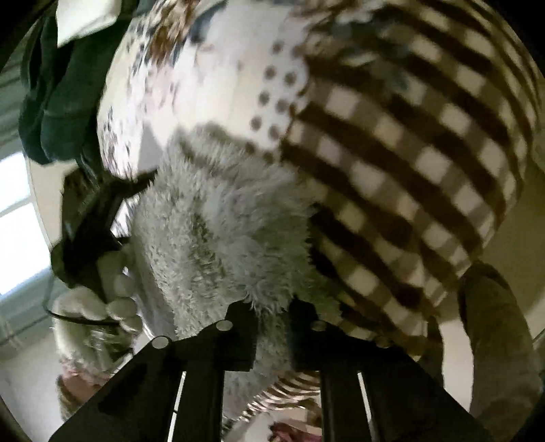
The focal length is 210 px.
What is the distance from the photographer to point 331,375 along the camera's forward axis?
5.3cm

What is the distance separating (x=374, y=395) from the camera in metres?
0.04

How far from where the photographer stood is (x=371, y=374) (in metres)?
0.05

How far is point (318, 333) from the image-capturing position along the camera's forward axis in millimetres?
76
